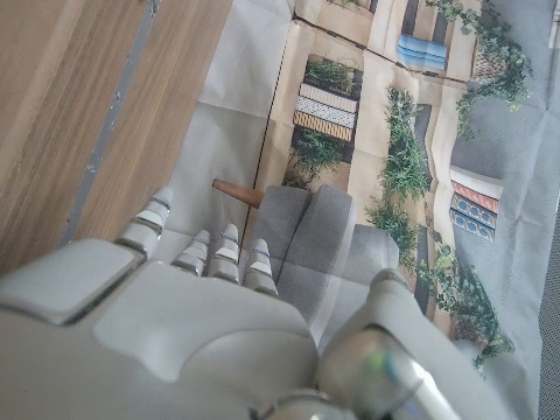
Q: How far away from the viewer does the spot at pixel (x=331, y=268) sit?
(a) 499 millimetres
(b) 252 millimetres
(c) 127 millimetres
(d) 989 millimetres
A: (a) 499 millimetres
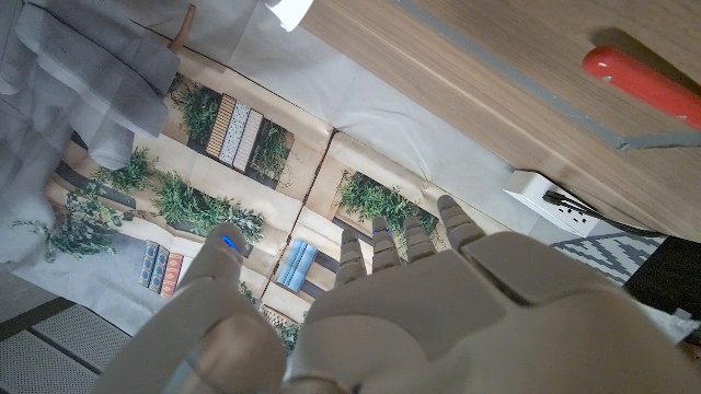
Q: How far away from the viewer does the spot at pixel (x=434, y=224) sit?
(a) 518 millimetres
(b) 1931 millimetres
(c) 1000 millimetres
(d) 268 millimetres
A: (a) 518 millimetres
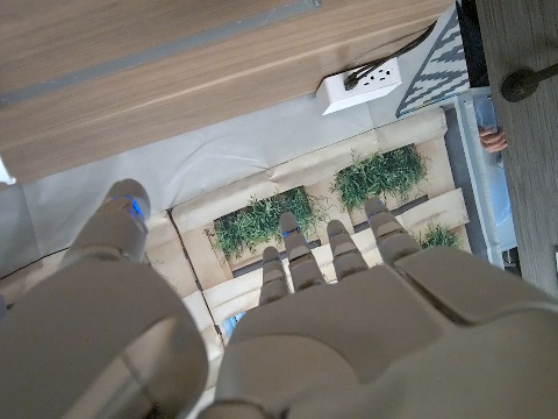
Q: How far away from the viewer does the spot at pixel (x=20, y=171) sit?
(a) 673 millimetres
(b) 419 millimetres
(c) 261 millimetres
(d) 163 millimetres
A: (b) 419 millimetres
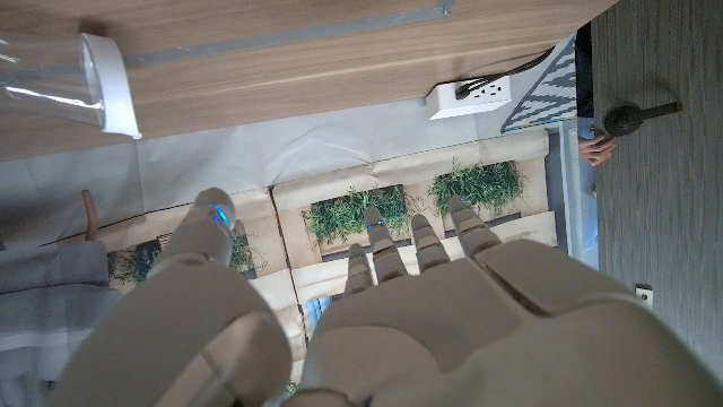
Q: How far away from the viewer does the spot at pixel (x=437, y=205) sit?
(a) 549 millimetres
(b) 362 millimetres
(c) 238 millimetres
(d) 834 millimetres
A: (a) 549 millimetres
